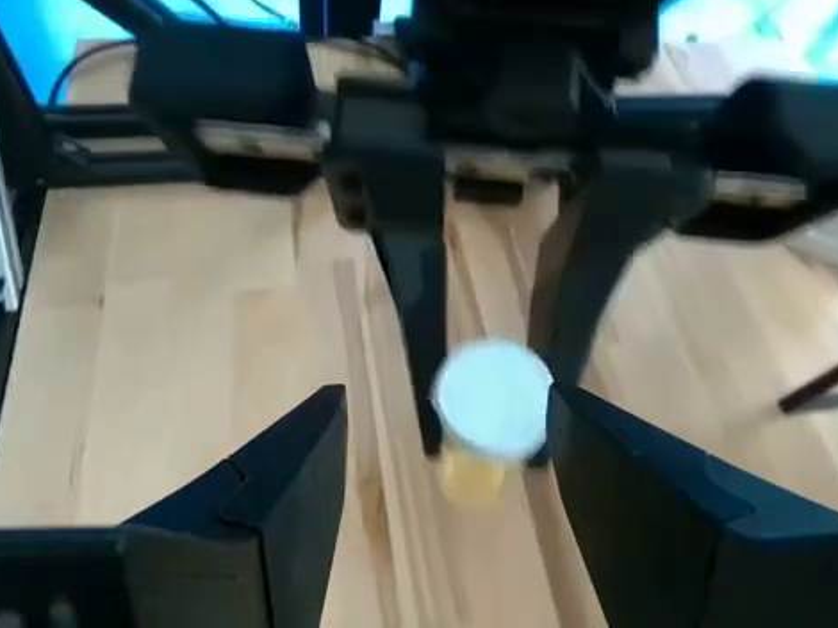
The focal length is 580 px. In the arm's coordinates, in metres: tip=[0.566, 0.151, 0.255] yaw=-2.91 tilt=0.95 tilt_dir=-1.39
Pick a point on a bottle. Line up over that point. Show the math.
Bottle: pixel (489, 414)
Spot straight below the gripper: (388, 592)
Offset right in the image ≈ 0.011 m
Offset up in the image ≈ 0.009 m
Image right, in the arm's axes = (cos(yaw), sin(yaw)) = (cos(-2.91), sin(-2.91)) = (-0.973, -0.230)
Image up, in the arm's axes = (-sin(yaw), cos(yaw)) = (0.230, -0.973)
Move = offset right * image right + offset up * image up = 0.011 * (-0.973, -0.230) + 0.009 * (0.230, -0.973) = (-0.009, -0.011) m
New position = tip + move = (0.566, 0.151) + (-0.009, -0.011) = (0.557, 0.140) m
Distance to move = sqrt((-0.009)^2 + (-0.011)^2) = 0.014 m
Lined up before moving (within 0.02 m)? 0.014 < 0.02, so yes
